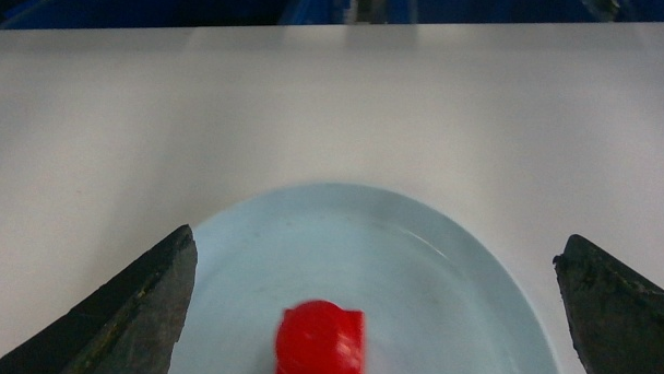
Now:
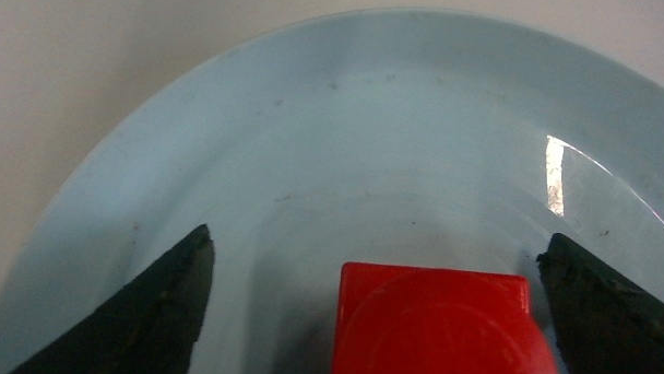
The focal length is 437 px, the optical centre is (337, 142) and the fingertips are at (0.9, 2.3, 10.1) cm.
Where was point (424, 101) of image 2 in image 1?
[339, 230]
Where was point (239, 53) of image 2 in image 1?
[236, 207]
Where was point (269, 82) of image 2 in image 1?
[252, 222]
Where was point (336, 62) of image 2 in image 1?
[290, 210]
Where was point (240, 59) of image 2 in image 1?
[236, 210]
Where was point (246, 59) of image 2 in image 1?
[239, 210]
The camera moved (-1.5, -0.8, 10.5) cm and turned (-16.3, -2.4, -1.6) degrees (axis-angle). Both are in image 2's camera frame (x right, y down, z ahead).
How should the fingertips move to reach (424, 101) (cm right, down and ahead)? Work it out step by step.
Match in image 1: (339, 230)
Lens distortion: small
With the camera's turn undone = (339, 230) rotated by (16.3, 2.4, 1.6) degrees = (357, 105)
Shift in x = 357 − 424 = -67 px
Pixels from centre = 357 − 337 = 20 px
Depth = (focal length × move right − pixels from centre × move ahead) ÷ shift = (437 × (-1.5) − 20 × 10.5) ÷ (-67) = (-655.5 − 210) ÷ (-67) = -865.5 ÷ (-67) = 12.9 cm
Right of the camera = (x − centre x) × depth ÷ focal length = (424 − 337) × 12.9 ÷ 437 = 2.6 cm
Down from the camera = (y − centre y) × depth ÷ focal length = (101 − 142) × 12.9 ÷ 437 = -1.2 cm
Offset = (right, down, depth) − fingertips = (2.6, -1.2, 12.9) − (0.9, 2.3, 10.1) = (1.7, -3.5, 2.8) cm
Is that point where the fingertips would close? no
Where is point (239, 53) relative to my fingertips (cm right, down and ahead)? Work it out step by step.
Match in image 1: (236, 207)
Lens distortion: small
With the camera's turn undone = (236, 207) rotated by (16.3, 2.4, 1.6) degrees = (255, 79)
Shift in y = 79 − 53 = 26 px
Pixels from centre = 79 − 142 = -63 px
Depth = (focal length × move down − pixels from centre × move ahead) ÷ shift = (437 × (-0.8) − (-63) × 10.5) ÷ 26 = (-349.6 − (-661.5)) ÷ 26 = 311.9 ÷ 26 = 12.0 cm
Right of the camera = (x − centre x) × depth ÷ focal length = (239 − 337) × 12.0 ÷ 437 = -2.7 cm
Down from the camera = (y − centre y) × depth ÷ focal length = (53 − 142) × 12.0 ÷ 437 = -2.4 cm
Offset = (right, down, depth) − fingertips = (-2.7, -2.4, 12.0) − (0.9, 2.3, 10.1) = (-3.6, -4.7, 1.9) cm
Is that point where the fingertips would close? no
